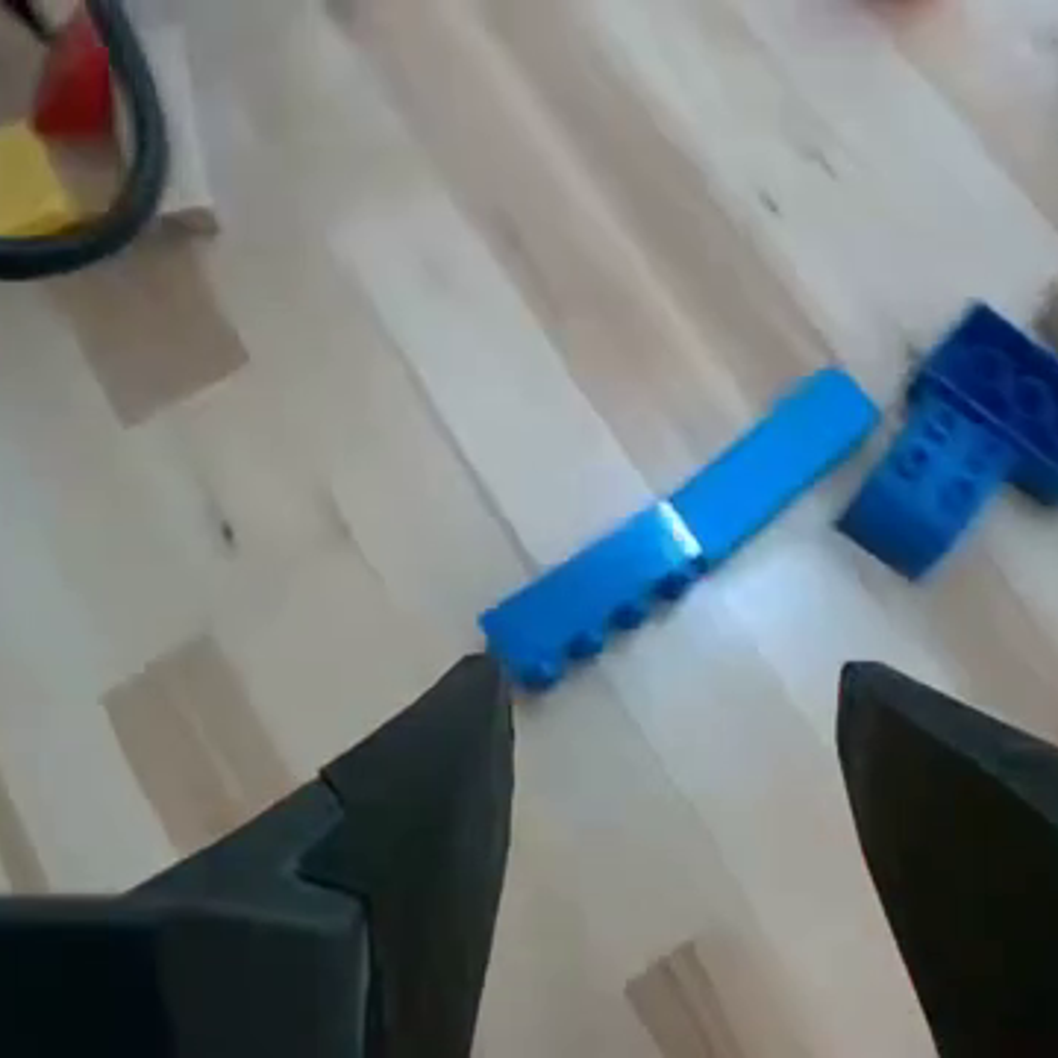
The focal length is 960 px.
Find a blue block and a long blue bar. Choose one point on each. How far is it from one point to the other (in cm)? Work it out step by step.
Blue block: pixel (991, 442), depth ≈ 29.2 cm
Long blue bar: pixel (686, 559), depth ≈ 28.5 cm
Difference in the image plane ≈ 10.1 cm
Depth difference = 29.2 - 28.5 = 0.7 cm
Total distance = √(difference in the image plane² + depth difference²) = √(10.1² + 0.7²) = 10.1 cm
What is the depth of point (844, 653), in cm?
29.6
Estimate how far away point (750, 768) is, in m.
0.29
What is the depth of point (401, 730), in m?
0.09
